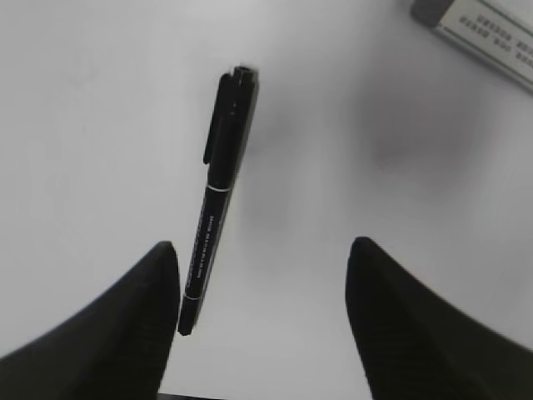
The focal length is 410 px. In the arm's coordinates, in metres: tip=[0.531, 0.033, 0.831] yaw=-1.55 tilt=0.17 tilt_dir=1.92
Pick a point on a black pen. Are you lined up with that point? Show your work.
Black pen: at (230, 121)
Going straight down, the gripper lands at: (283, 183)
Error right in the image ≈ -0.020 m
Error up in the image ≈ 0.027 m
Image right, in the arm's axes = (cos(yaw), sin(yaw)) = (cos(-1.55), sin(-1.55)) = (0.021, -1.000)
Image up, in the arm's axes = (-sin(yaw), cos(yaw)) = (1.000, 0.021)
Move = error right × image right + error up × image up = -0.020 × (0.021, -1.000) + 0.027 × (1.000, 0.021) = (0.027, 0.021) m
Goal = tip + move = (0.531, 0.033) + (0.027, 0.021) = (0.558, 0.054) m
Distance to move = √(0.027² + 0.021²) = 0.034 m
Lined up (within 0.02 m)? 0.034 ≥ 0.02, so no
